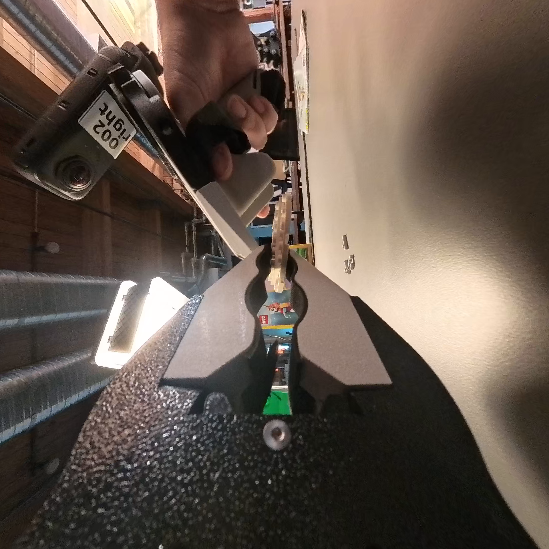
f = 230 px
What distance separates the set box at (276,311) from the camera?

I'd estimate 20.9 inches.

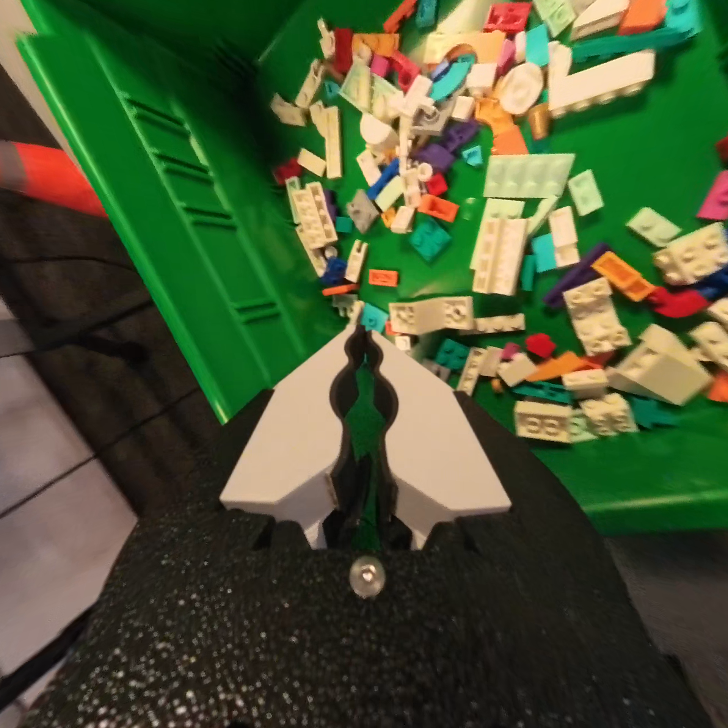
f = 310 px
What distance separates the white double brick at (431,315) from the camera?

I'd estimate 6.3 inches.

